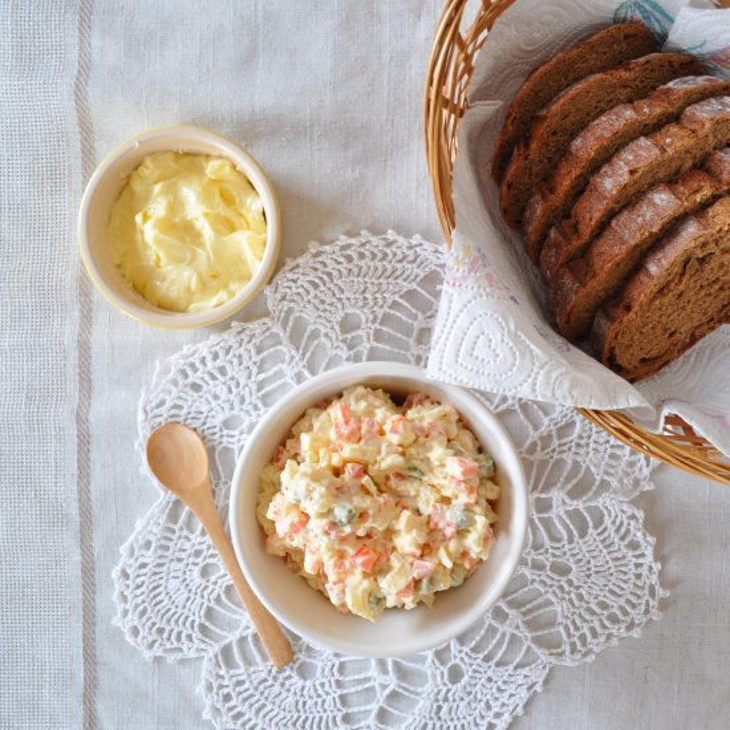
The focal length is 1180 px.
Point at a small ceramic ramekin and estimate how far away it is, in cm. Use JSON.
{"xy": [397, 620], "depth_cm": 50.4}
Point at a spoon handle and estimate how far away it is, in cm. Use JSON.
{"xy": [242, 585], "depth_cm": 53.9}
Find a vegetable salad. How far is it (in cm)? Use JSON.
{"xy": [380, 501], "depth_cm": 47.8}
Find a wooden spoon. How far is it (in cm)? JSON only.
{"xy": [195, 490], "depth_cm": 54.2}
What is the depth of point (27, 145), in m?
0.562
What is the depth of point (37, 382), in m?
0.569
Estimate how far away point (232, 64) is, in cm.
55.2
